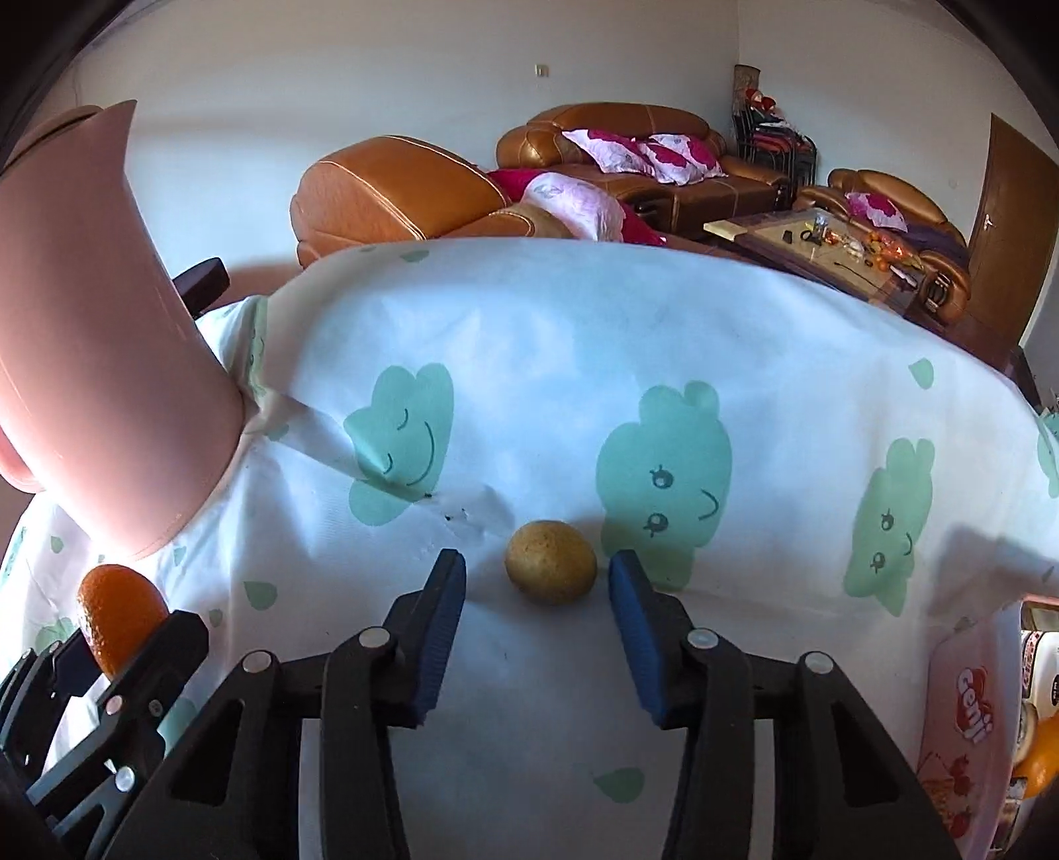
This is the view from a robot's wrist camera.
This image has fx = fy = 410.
the small yellow-brown fruit at <551, 561> how wide
Report lengths in cm. -> 2.8 cm.
Which is nearer to the camera, would you say: the small yellow-brown fruit at <551, 561> or the cluttered coffee table at <821, 245>? -> The small yellow-brown fruit.
How far are the small yellow-brown fruit at <551, 561> and the cluttered coffee table at <821, 245> from each other in cm? -> 175.9 cm.
